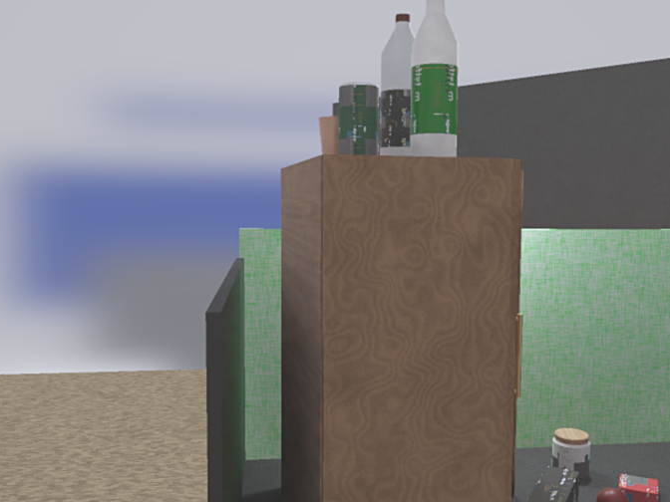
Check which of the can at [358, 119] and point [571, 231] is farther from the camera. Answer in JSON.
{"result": "point [571, 231]"}
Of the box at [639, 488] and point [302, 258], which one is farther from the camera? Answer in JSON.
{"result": "box at [639, 488]"}
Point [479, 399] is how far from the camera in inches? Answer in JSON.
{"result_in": 41.4}
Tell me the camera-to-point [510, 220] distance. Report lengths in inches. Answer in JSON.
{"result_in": 40.8}
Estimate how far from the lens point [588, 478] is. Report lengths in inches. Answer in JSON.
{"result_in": 62.3}
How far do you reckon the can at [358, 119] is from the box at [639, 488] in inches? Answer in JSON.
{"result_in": 41.9}
